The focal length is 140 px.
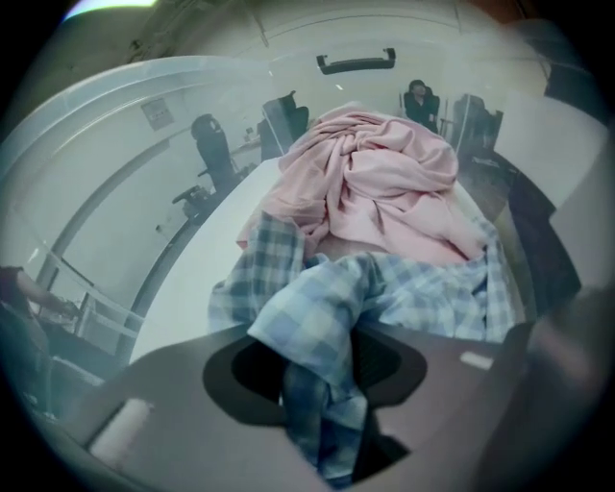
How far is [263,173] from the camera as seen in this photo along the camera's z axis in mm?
425

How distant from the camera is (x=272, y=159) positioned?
50.5cm

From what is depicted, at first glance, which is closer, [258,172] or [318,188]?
[318,188]

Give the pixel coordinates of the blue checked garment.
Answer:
(327,317)

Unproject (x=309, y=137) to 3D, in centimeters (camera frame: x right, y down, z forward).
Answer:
(-0.4, -19.9, 23.4)

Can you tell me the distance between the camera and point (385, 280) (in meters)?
0.094

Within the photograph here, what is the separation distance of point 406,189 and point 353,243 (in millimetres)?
108

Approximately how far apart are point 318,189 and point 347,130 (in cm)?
15.0

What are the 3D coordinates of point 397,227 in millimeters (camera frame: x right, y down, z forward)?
(113, -23, 174)

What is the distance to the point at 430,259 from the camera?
0.141 metres

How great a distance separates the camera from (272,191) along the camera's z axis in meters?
0.233

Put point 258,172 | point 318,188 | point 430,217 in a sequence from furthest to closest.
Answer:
point 258,172 > point 318,188 > point 430,217

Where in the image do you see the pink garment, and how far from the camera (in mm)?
(374,182), 184 mm

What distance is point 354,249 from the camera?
182mm

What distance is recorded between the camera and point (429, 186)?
0.159m

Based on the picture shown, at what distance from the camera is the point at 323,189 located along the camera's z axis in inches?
7.95

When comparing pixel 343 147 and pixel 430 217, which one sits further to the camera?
pixel 343 147

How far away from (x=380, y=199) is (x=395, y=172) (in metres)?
0.043

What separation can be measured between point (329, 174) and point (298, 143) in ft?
0.355
